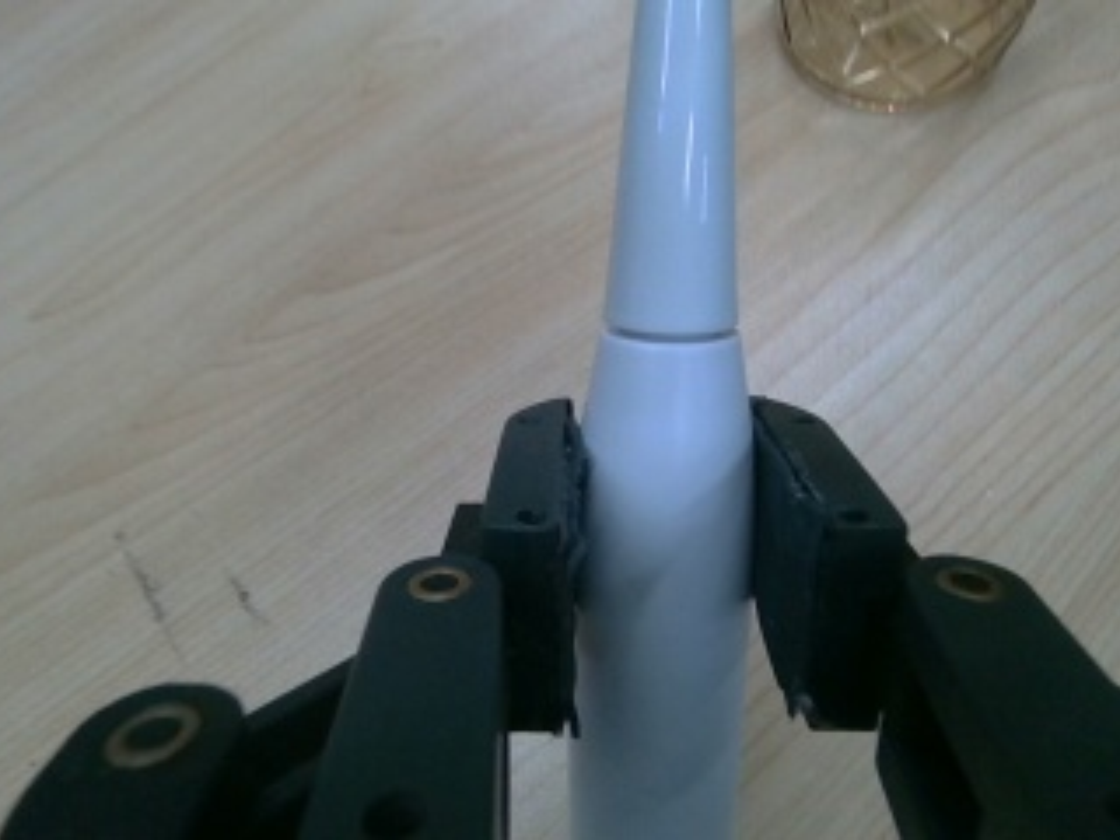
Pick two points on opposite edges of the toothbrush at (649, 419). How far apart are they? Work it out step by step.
Physical size ≈ 2.0 cm
Edges: (582, 417), (747, 423)
Size in the image = sqrt((747 - 582)^2 + (423 - 417)^2) = 165 px
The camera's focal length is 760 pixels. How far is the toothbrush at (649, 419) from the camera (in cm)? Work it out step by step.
Distance from the camera = focal length * physical size / size in the image = 760 * 2.0 / 165 = 9.2 cm
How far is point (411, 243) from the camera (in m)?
0.230
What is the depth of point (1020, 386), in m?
0.196
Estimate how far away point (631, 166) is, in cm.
8.6
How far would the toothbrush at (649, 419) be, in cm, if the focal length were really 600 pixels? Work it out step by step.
Distance from the camera = focal length * physical size / size in the image = 600 * 2.0 / 165 = 7.3 cm
